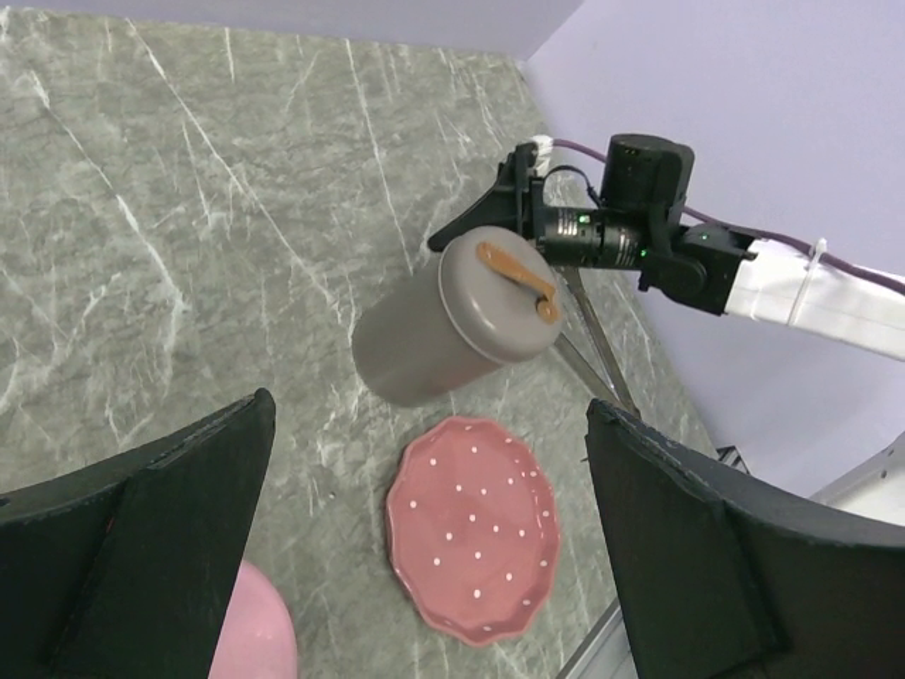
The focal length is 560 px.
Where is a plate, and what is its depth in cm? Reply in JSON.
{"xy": [474, 531], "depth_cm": 50.4}
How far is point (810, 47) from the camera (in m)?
0.66
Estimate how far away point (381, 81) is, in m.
0.66
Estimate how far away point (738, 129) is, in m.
0.74
